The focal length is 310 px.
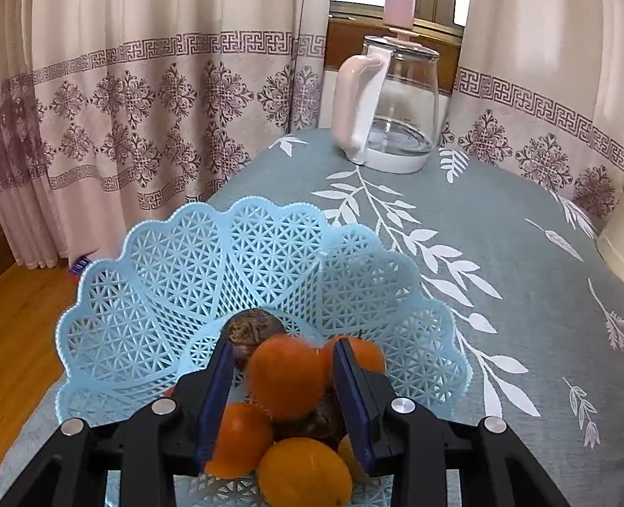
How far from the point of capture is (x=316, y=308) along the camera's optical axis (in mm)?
221

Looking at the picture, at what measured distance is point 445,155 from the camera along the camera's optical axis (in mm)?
507

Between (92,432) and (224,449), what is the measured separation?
0.068 meters

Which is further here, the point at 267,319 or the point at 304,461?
the point at 267,319

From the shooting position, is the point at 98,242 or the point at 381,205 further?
the point at 98,242

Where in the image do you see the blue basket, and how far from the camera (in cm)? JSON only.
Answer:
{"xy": [161, 302], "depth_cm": 18.2}

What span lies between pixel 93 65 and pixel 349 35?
674 mm

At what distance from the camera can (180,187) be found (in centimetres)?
78.1

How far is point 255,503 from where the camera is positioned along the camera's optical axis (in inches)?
4.17

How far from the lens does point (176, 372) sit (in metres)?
0.167

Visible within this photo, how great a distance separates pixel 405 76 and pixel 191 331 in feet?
1.314

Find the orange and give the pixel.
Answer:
(284, 377)

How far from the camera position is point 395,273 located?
20.7 cm

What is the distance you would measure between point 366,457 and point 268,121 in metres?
0.643

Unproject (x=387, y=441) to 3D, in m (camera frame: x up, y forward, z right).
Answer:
(-0.046, 0.067, 0.020)

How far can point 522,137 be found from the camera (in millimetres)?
515

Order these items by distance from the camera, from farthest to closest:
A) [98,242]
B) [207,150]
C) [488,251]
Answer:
[98,242], [207,150], [488,251]

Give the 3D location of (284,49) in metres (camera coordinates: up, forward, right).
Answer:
(0.394, 0.513, -0.043)

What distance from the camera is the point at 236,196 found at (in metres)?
0.322
